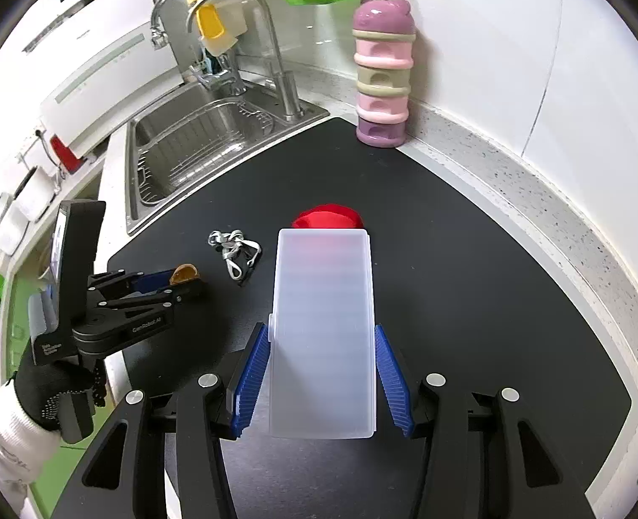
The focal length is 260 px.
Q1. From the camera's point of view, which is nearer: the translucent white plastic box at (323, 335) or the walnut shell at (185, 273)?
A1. translucent white plastic box

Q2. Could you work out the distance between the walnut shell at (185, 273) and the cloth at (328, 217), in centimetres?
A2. 16.4

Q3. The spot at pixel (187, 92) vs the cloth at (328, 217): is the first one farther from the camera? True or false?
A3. True.

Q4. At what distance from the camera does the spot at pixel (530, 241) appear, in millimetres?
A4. 232

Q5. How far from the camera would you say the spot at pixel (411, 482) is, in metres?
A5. 0.140

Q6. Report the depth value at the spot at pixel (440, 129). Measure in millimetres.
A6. 298

